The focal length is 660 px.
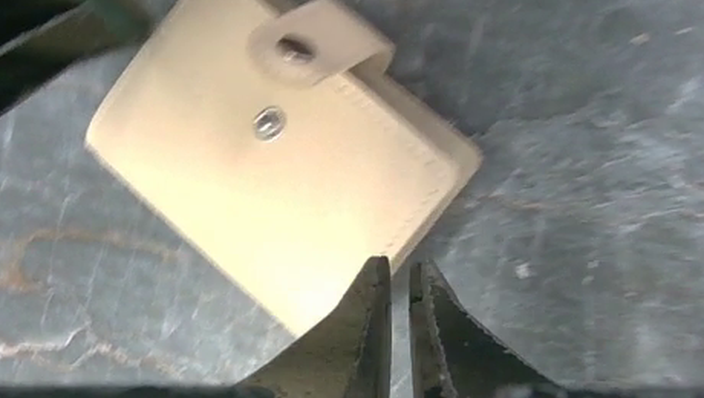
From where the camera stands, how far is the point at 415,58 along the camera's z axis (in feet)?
0.67

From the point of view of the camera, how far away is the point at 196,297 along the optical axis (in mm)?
226

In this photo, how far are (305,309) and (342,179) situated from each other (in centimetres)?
4.1

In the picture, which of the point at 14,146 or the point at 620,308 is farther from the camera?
the point at 14,146

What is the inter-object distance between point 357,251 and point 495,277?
44 millimetres

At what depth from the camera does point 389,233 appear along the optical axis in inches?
7.13

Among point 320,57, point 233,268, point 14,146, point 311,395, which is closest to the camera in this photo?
point 311,395

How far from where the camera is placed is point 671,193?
0.18 metres

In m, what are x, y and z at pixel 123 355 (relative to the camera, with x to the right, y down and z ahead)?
(-0.078, 0.054, 0.234)

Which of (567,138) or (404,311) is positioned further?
(567,138)

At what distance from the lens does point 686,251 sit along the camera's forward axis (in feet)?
0.59

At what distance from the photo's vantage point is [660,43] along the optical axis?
18.2 centimetres

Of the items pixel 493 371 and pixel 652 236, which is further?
pixel 652 236

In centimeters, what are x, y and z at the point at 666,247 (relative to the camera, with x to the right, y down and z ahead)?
(9.0, 1.4, 18.2)

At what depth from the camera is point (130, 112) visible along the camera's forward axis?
0.685ft

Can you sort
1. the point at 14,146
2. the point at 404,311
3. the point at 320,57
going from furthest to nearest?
the point at 14,146, the point at 320,57, the point at 404,311

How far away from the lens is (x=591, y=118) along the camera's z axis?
0.19m

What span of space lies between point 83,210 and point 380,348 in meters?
0.18

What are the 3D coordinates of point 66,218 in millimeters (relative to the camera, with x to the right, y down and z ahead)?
(-99, 7, 241)

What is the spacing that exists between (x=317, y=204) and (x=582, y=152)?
7.9cm

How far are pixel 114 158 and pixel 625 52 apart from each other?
158 millimetres

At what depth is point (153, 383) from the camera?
0.758ft

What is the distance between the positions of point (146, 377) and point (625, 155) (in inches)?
6.77
